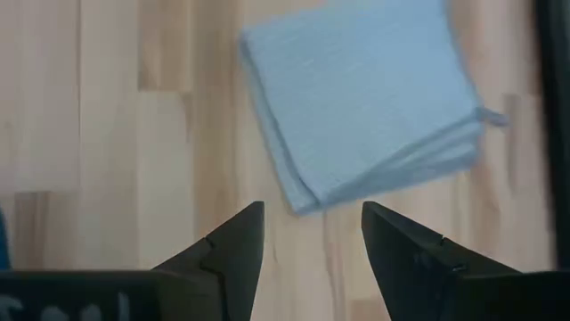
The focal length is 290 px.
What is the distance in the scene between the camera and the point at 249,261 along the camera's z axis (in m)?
0.078

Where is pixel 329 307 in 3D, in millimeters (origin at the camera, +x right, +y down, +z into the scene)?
(37, 128, 252)

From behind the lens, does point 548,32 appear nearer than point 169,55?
No

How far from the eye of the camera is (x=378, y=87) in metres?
0.275

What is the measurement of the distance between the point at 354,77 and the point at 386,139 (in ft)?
0.217

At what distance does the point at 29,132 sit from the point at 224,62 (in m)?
0.163

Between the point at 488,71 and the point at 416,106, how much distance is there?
94mm

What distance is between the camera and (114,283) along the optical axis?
0.034 m

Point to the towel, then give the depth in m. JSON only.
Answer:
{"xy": [365, 98], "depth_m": 0.273}

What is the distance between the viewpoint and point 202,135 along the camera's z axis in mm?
245

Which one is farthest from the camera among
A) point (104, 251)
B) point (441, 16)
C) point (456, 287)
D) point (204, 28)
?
point (441, 16)

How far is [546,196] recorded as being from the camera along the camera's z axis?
298mm

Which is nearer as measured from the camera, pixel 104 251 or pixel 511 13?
pixel 104 251

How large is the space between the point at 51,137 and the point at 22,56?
0.068 metres

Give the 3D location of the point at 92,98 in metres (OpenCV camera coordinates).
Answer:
(-0.159, -0.052, 0.233)

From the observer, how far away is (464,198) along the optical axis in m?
0.282

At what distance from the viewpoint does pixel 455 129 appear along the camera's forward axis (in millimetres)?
286

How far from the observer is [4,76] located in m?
0.223
